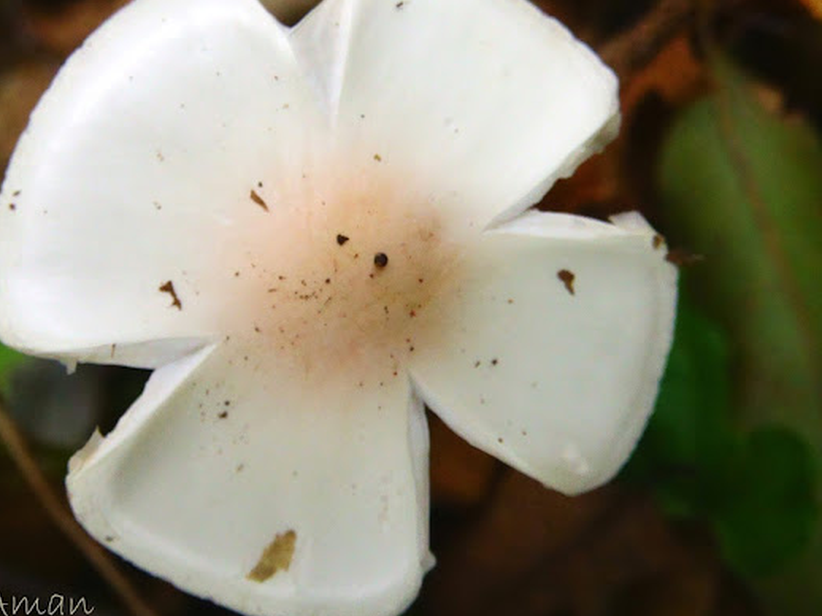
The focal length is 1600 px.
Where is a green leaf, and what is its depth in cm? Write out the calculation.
Pixel: (752, 242)
Edges: (718, 61), (816, 448)
Apparent size = √((816 − 718)² + (448 − 61)²) = 399 px
True size ≈ 4.1 cm
Distance = focal length × true size / apparent size = 1600 × 4.1 / 399 = 16.4 cm
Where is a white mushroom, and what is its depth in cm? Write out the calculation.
Pixel: (326, 275)
Edges: (69, 489), (587, 51)
Apparent size = √((587 − 69)² + (489 − 51)²) = 678 px
True size ≈ 5.9 cm
Distance = focal length × true size / apparent size = 1600 × 5.9 / 678 = 13.9 cm
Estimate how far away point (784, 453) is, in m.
0.16
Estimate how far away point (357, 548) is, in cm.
13.9
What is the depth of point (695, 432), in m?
0.16
